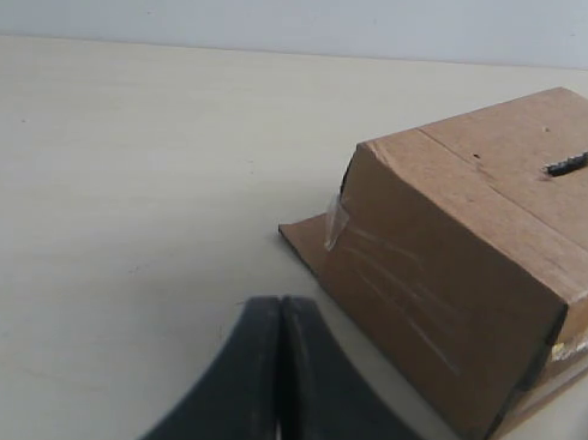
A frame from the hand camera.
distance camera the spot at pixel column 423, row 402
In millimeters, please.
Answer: 319 millimeters or so.
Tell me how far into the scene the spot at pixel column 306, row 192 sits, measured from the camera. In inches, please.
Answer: Approximately 17.8 inches.
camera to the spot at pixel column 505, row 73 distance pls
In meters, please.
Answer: 0.698 meters.
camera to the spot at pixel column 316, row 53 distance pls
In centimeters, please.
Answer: I'd estimate 67.4 centimeters.
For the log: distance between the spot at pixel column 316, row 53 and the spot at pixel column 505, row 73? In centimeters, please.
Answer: Roughly 22.6 centimeters.
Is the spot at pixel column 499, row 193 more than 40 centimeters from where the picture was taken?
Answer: No.
